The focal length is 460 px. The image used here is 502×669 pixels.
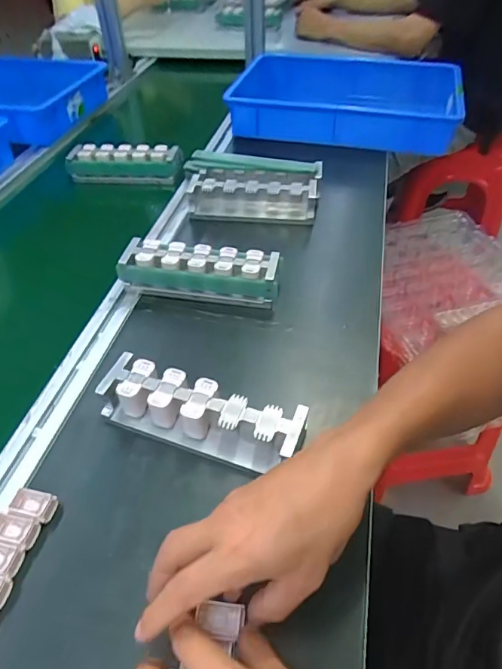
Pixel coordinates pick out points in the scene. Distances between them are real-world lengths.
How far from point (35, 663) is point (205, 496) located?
160 millimetres

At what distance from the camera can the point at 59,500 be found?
1.300 feet

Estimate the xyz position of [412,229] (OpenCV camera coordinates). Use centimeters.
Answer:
(37.1, -24.1, 105.1)

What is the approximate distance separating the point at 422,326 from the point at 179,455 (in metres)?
0.593

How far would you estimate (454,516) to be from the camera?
114.9 centimetres

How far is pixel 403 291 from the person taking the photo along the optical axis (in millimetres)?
900

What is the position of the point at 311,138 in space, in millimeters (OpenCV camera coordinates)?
(117, -377, 880)

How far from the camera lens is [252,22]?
107.8 cm

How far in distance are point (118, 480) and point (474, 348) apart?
32.3 cm

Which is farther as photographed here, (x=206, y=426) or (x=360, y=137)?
(x=360, y=137)

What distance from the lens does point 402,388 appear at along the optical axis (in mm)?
352

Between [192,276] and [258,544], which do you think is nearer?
[258,544]

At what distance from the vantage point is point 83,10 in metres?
1.239

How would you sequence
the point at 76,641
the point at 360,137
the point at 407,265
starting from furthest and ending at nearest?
the point at 407,265, the point at 360,137, the point at 76,641

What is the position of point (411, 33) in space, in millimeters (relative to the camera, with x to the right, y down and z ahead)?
(410, -770, 1171)

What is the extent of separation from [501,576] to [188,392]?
286 millimetres

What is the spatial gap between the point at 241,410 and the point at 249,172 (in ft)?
1.459

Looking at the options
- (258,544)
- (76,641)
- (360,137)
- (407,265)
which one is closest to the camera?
(258,544)

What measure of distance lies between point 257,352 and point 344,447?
0.765ft

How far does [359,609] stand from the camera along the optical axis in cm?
34.1

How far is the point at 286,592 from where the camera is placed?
0.293m

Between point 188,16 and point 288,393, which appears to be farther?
point 188,16

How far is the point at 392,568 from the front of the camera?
0.414 meters
